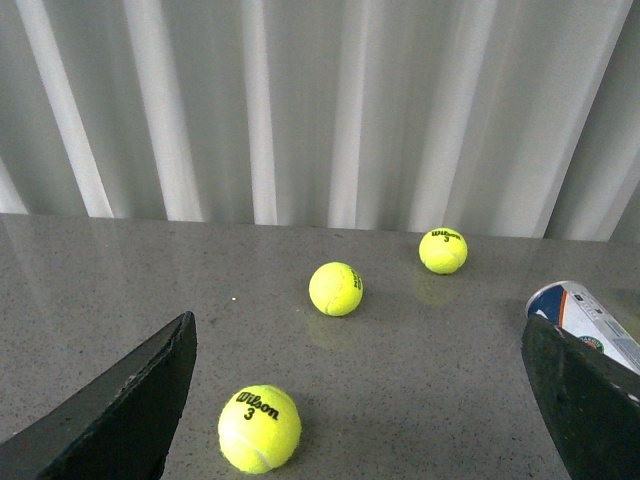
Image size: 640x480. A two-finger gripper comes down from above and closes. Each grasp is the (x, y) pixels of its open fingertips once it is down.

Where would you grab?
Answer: [[300, 287], [370, 295]]

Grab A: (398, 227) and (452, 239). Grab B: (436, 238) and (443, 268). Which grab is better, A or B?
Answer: B

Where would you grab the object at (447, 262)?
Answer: [[417, 251], [470, 255]]

